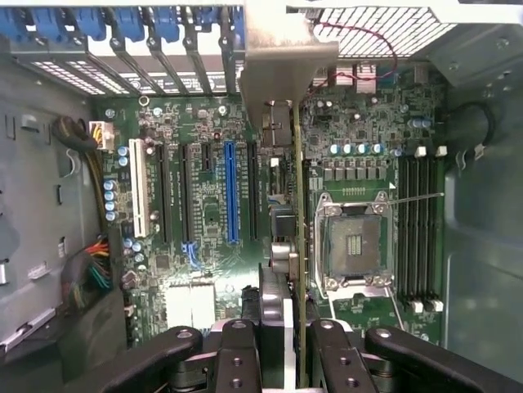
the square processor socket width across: 5 centimeters
